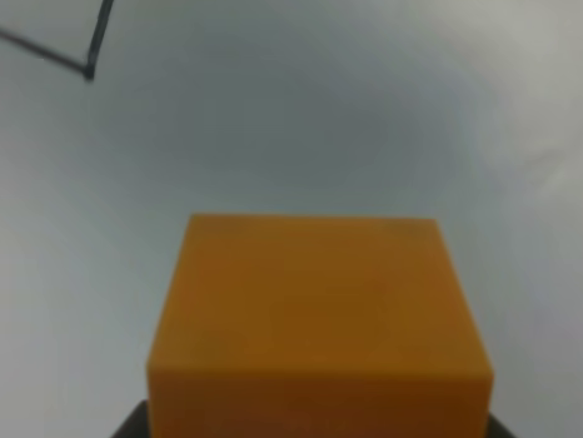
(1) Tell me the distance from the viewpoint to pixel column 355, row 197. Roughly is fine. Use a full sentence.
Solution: Relative to the camera, pixel column 355, row 197 sits at a depth of 24 cm.
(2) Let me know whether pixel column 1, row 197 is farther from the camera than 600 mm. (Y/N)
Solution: N.
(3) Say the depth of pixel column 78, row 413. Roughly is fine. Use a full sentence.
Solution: In camera coordinates, pixel column 78, row 413 has a depth of 28 cm.
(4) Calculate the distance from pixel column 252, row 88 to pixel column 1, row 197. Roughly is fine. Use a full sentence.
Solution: The 3D distance between pixel column 252, row 88 and pixel column 1, row 197 comes to 10 cm.
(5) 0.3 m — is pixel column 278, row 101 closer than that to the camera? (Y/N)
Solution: Y.
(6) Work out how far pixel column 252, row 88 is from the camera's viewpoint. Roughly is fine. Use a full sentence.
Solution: In this image, the depth of pixel column 252, row 88 is roughly 23 cm.
